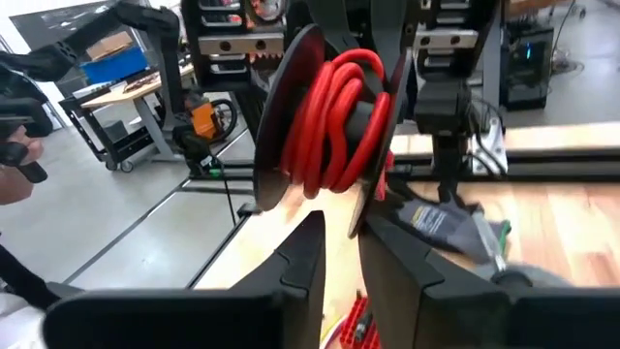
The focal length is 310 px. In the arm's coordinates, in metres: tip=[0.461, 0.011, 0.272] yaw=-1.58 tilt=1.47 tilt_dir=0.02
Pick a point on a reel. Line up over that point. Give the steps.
Reel: pixel (356, 143)
Where the gripper would land: (338, 225)
Error right in the picture ≈ 0.011 m
Error up in the picture ≈ 0.005 m
Picture right, in the arm's axes = (cos(yaw), sin(yaw)) = (cos(-1.58), sin(-1.58)) = (-0.009, -1.000)
Picture up, in the arm's axes = (-sin(yaw), cos(yaw)) = (1.000, -0.009)
Move = error right × picture right + error up × picture up = 0.011 × (-0.009, -1.000) + 0.005 × (1.000, -0.009) = (0.005, -0.011) m
New position = tip + move = (0.461, 0.011) + (0.005, -0.011) = (0.466, 0.000) m
Distance to move = √(0.005² + (-0.011)²) = 0.012 m
Lined up before the move (within 0.02 m)? 0.012 < 0.02, so yes
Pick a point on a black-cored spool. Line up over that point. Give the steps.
Black-cored spool: pixel (304, 54)
Where the gripper would land: (338, 225)
Error right in the picture ≈ 0.001 m
Error up in the picture ≈ 0.017 m
Picture right, in the arm's axes = (cos(yaw), sin(yaw)) = (cos(-1.58), sin(-1.58)) = (-0.009, -1.000)
Picture up, in the arm's axes = (-sin(yaw), cos(yaw)) = (1.000, -0.009)
Move = error right × picture right + error up × picture up = 0.001 × (-0.009, -1.000) + 0.017 × (1.000, -0.009) = (0.017, -0.001) m
New position = tip + move = (0.461, 0.011) + (0.017, -0.001) = (0.478, 0.010) m
Distance to move = √(0.017² + (-0.001)²) = 0.017 m
Lined up before the move (within 0.02 m)? 0.017 < 0.02, so yes
